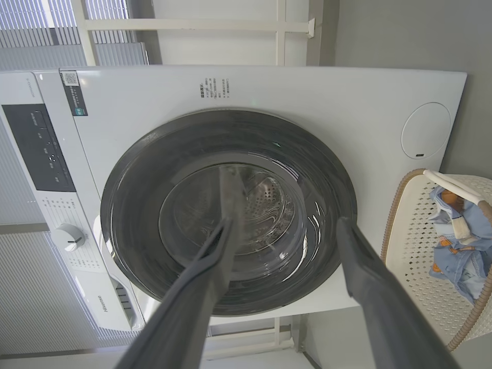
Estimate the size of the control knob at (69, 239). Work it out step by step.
Physical span ≈ 5.3 cm
Opposite edges: (60, 225), (76, 249)
Span in pixels = √((76 − 60)² + (249 − 225)²) = 29 px
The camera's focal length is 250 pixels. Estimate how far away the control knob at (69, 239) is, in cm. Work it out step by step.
Distance = focal length × physical span ÷ span in pixels = 250 × 5.3 ÷ 29 = 45.7 cm
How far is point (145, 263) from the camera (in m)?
0.487
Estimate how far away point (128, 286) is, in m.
0.547
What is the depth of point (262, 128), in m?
0.373
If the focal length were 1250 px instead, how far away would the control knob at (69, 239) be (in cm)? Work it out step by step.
Distance = focal length × physical span ÷ span in pixels = 1250 × 5.3 ÷ 29 = 228.4 cm
